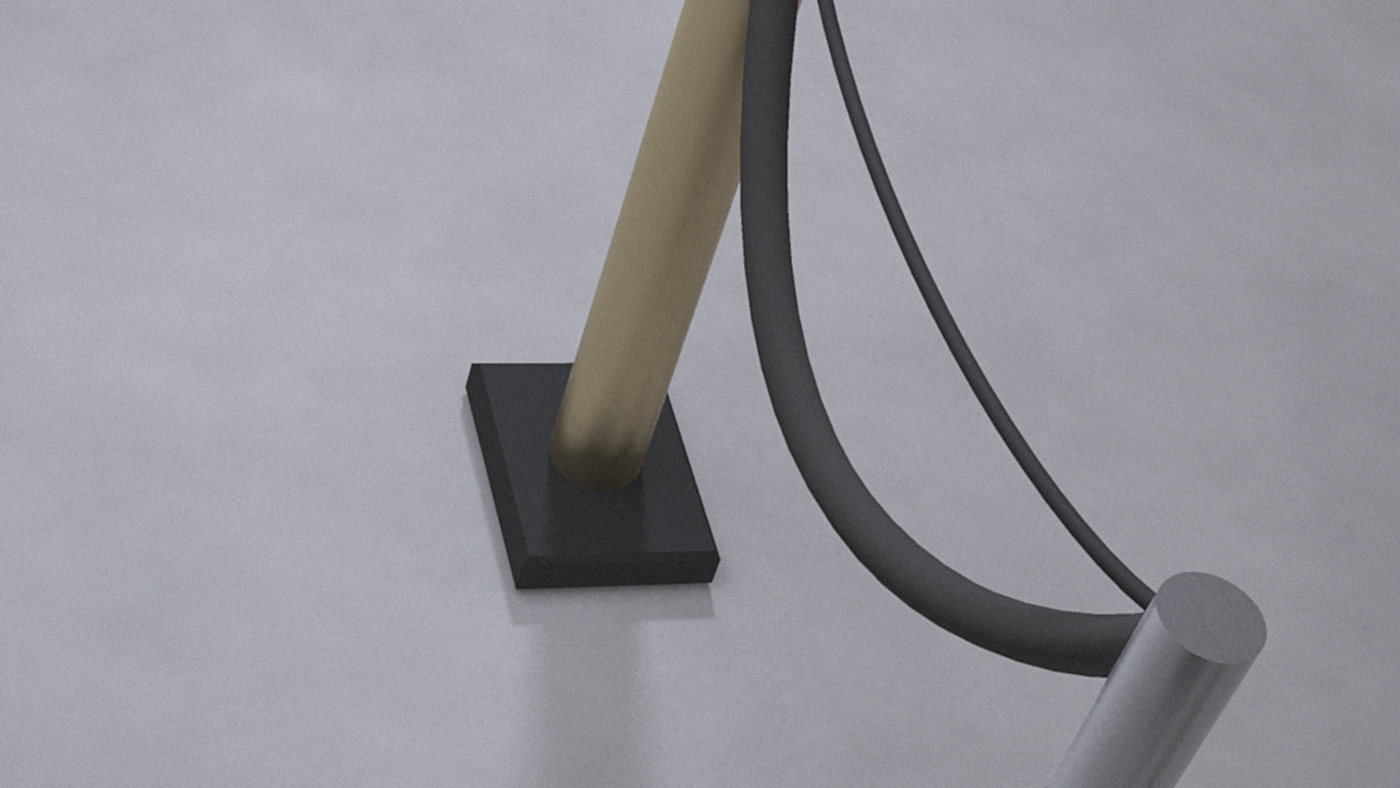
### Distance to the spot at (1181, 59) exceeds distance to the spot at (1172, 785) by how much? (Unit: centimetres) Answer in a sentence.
From the viewpoint, the spot at (1181, 59) is farther than the spot at (1172, 785) by approximately 57.4cm.

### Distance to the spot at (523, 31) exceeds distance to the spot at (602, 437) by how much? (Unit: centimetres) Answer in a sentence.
From the viewpoint, the spot at (523, 31) is farther than the spot at (602, 437) by approximately 18.9cm.

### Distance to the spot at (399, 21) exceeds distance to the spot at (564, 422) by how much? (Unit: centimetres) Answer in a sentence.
From the viewpoint, the spot at (399, 21) is farther than the spot at (564, 422) by approximately 16.8cm.

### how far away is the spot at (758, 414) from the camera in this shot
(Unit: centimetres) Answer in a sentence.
The spot at (758, 414) is at a depth of 85.9cm.

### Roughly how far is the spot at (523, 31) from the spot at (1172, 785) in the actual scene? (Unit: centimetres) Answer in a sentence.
The Euclidean distance from the spot at (523, 31) to the spot at (1172, 785) measures 54.4cm.

